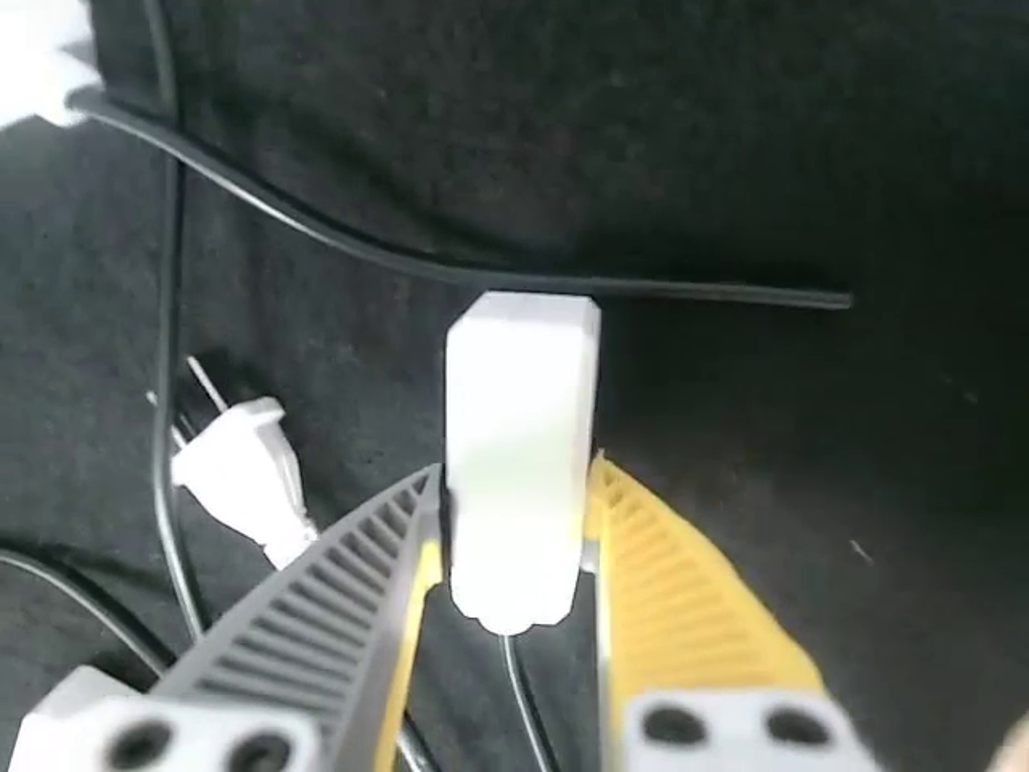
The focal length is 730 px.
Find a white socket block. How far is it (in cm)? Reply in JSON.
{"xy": [518, 404], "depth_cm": 10.9}
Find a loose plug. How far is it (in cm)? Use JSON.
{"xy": [241, 467], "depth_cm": 14.4}
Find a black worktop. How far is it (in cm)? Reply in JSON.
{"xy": [836, 145], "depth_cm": 11.5}
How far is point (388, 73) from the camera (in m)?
0.129
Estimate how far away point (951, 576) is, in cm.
13.0
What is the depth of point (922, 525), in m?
0.128
